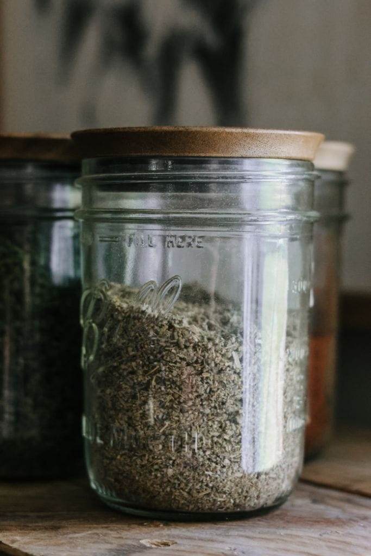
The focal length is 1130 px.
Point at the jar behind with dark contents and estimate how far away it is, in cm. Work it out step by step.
Location: (325, 292)
Edges: (314, 455), (334, 141)
Apparent span = sqrt((334 - 314)^2 + (455 - 141)^2) = 315 px
Real span ≈ 13.9 cm
Distance from the camera = focal length * real span / apparent span = 1130 * 13.9 / 315 = 49.9 cm
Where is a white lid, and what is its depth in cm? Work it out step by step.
Location: (333, 156)
Edges: (314, 162), (354, 149)
Apparent span = sqrt((354 - 314)^2 + (162 - 149)^2) = 42 px
Real span ≈ 1.8 cm
Distance from the camera = focal length * real span / apparent span = 1130 * 1.8 / 42 = 48.4 cm
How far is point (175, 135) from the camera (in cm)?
39.4
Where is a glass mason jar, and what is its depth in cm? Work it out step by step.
Location: (194, 317)
Edges: (192, 517), (197, 131)
Apparent span = sqrt((197 - 192)^2 + (517 - 131)^2) = 386 px
Real span ≈ 13.8 cm
Distance from the camera = focal length * real span / apparent span = 1130 * 13.8 / 386 = 40.4 cm
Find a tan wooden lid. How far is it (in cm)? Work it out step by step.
Location: (199, 142)
Edges: (74, 140), (319, 144)
Apparent span = sqrt((319 - 74)^2 + (144 - 140)^2) = 245 px
Real span ≈ 8.6 cm
Distance from the camera = focal length * real span / apparent span = 1130 * 8.6 / 245 = 39.7 cm
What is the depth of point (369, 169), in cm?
54.6
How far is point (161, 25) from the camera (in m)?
0.588
